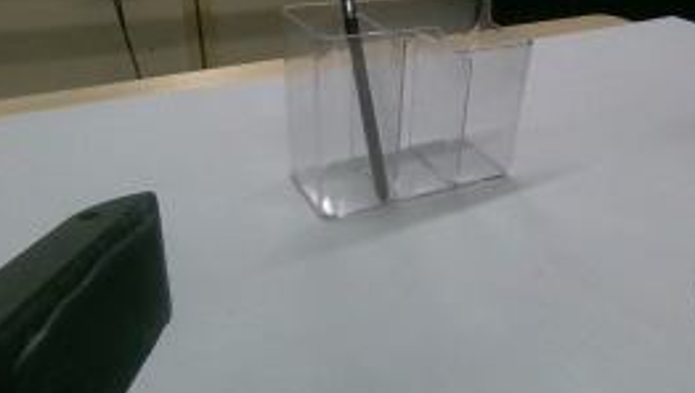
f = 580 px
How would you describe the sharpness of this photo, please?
Soft and slightly blurry.
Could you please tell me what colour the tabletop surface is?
The tabletop surface is a pale bluish grey or off-white.
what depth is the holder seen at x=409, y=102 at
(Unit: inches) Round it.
11
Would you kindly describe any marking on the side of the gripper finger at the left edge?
There is an uneven, lighter line running along the side of the gripper finger.
